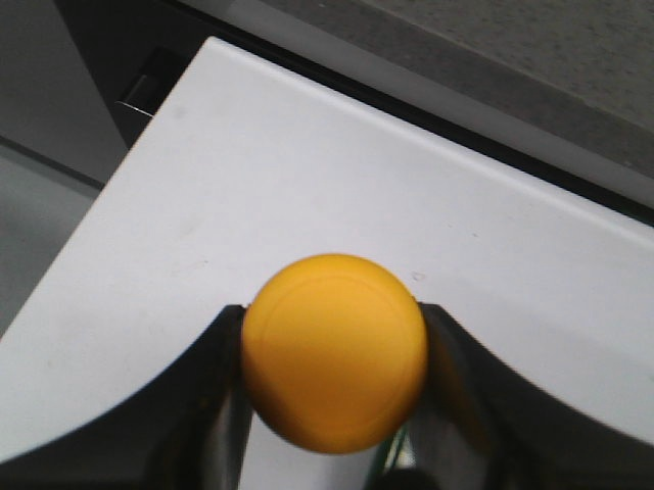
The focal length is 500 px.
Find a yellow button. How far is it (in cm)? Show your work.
Position in the image: (334, 334)
Edge pixels: (334, 254), (334, 452)
Span in pixels = 452 − 254 = 198 px
Actual span ≈ 4.0 cm
Distance from the camera = focal length × actual span ÷ span in pixels = 500 × 4.0 ÷ 198 = 10.1 cm
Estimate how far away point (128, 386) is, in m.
0.311
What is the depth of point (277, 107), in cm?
39.0
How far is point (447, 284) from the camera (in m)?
0.358
